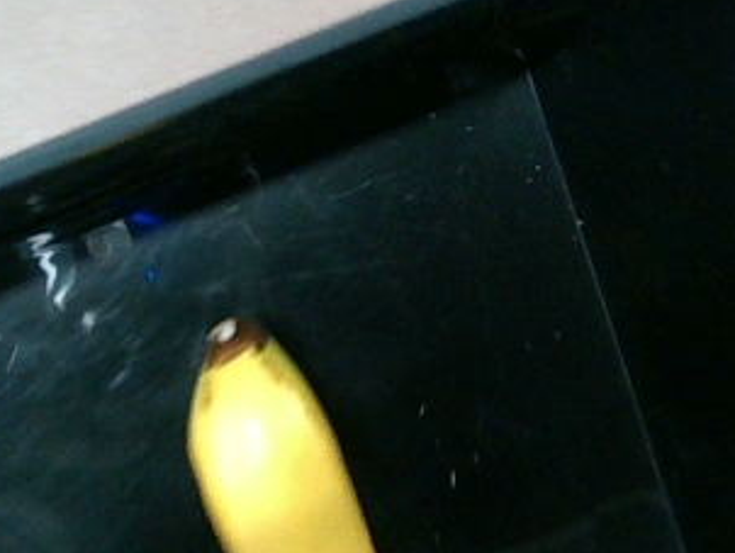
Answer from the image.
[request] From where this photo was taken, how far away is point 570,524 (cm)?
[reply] ~28.1 cm
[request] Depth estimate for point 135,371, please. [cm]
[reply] ~24.9 cm
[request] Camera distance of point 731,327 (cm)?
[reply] ~23.0 cm
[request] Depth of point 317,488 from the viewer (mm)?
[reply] ~228 mm
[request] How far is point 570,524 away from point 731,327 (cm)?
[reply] ~8.5 cm
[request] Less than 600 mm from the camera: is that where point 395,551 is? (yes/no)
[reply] yes
